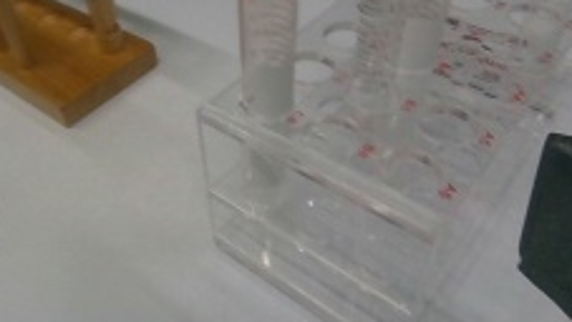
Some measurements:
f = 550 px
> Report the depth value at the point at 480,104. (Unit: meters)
It's about 0.177 m away.
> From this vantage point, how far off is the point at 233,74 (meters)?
The camera is 0.302 m from the point at 233,74.
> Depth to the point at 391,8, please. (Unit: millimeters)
I'd say 209 mm.
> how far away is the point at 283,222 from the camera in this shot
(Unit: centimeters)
Estimated at 18.2 cm.
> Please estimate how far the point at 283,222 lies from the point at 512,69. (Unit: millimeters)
The distance is about 89 mm.
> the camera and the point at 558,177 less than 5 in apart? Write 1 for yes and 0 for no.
1
